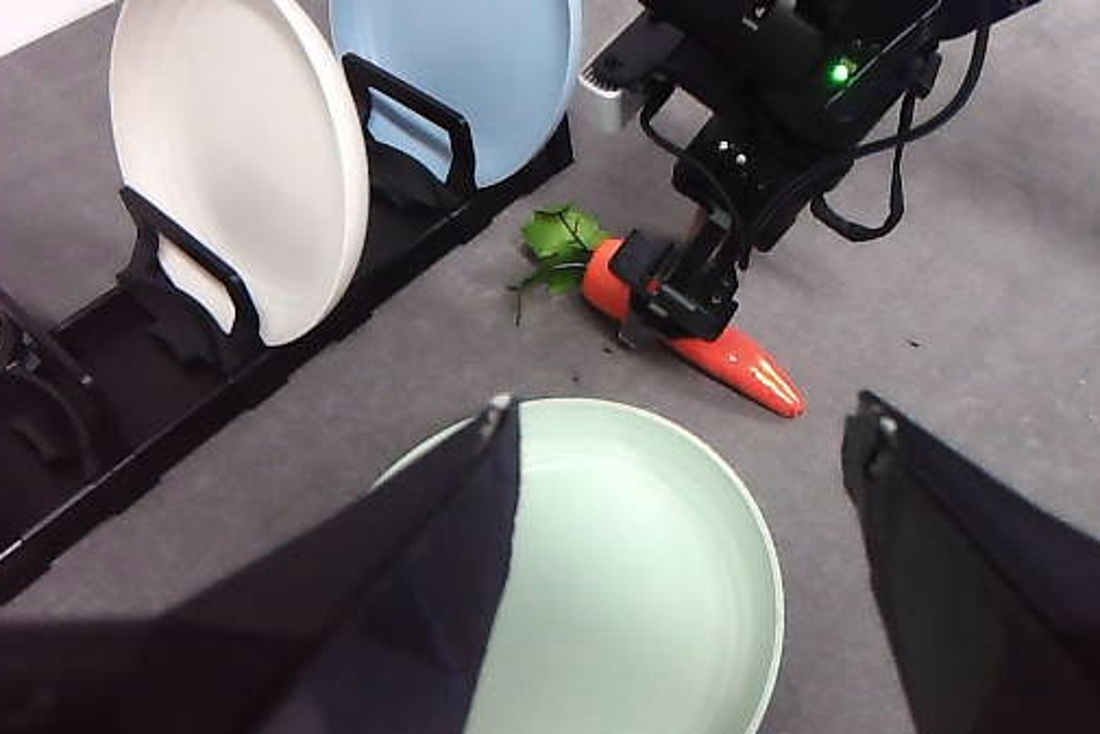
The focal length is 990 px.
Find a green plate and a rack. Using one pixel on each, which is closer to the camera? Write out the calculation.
Green plate: at (639, 617), depth ≈ 42.6 cm
Rack: at (112, 412), depth ≈ 51.3 cm
Compare the depths: 42.6 < 51.3
Closer: green plate
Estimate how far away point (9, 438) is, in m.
0.509
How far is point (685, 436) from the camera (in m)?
0.450
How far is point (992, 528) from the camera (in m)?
0.093
